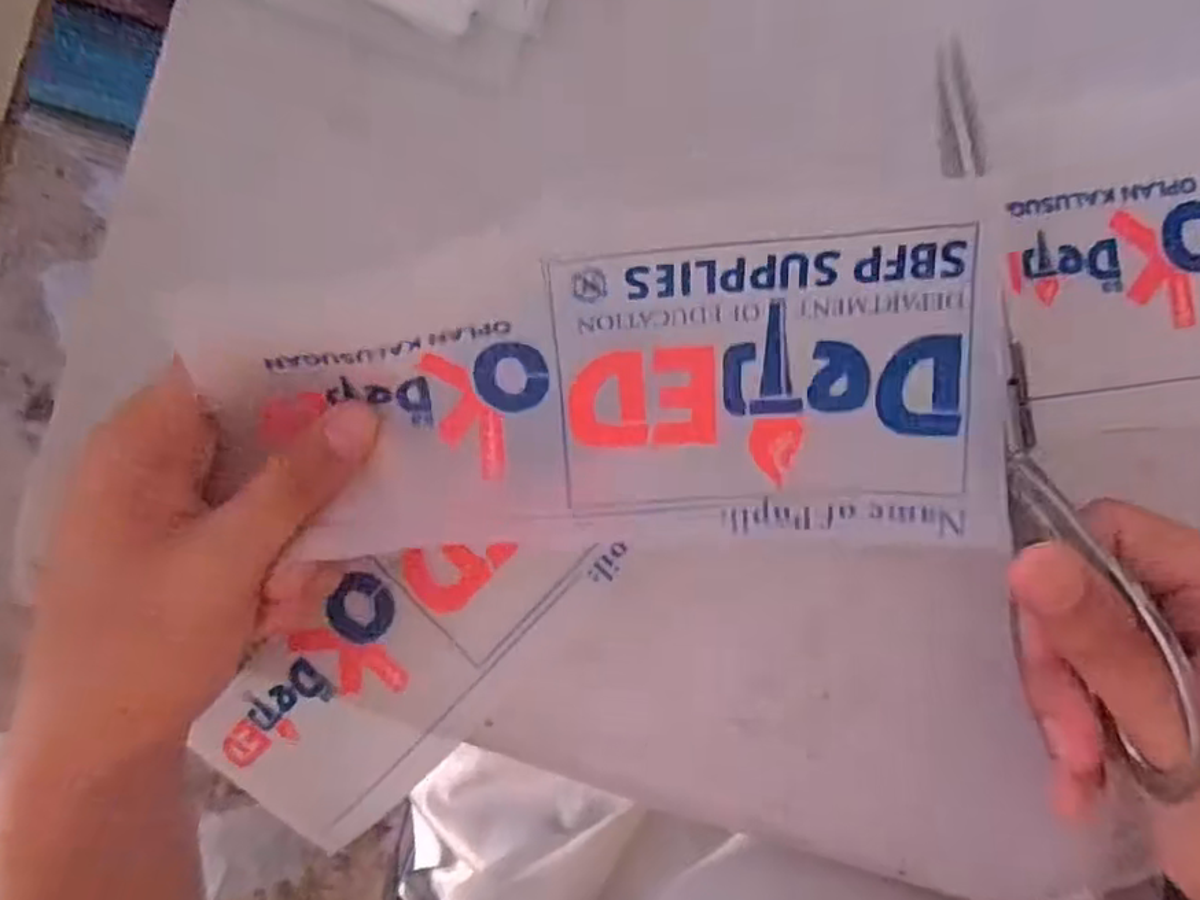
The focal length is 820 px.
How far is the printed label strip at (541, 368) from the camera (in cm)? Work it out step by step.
Edge pixels: (188, 373), (1001, 357)
Physical size ≈ 26.0 cm
Apparent size = √((1001 − 188)² + (373 − 357)²) = 813 px
Depth = focal length × physical size ÷ apparent size = 820 × 26.0 ÷ 813 = 26.2 cm
